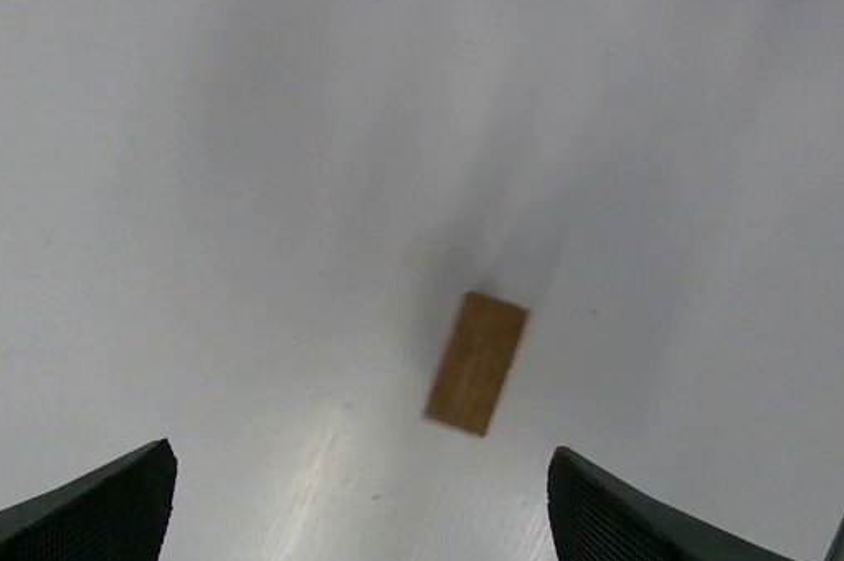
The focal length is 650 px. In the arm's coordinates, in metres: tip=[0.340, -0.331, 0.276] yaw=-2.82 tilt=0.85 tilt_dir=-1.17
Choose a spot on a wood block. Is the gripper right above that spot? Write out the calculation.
Wood block: at (486, 335)
Going straight down, the gripper lands at: (414, 390)
Error right in the image ~ 0.038 m
Error up in the image ~ 0.032 m
Image right, in the arm's axes = (cos(yaw), sin(yaw)) = (cos(-2.82), sin(-2.82)) = (-0.949, -0.316)
Image up, in the arm's axes = (-sin(yaw), cos(yaw)) = (0.316, -0.949)
Move = error right * image right + error up * image up = 0.038 * (-0.949, -0.316) + 0.032 * (0.316, -0.949) = (-0.026, -0.042) m
Goal = tip + move = (0.340, -0.331) + (-0.026, -0.042) = (0.314, -0.373) m
Distance to move = sqrt((-0.026)**2 + (-0.042)**2) = 0.049 m
Lined up (within 0.02 m)? 0.049 >= 0.02, so no
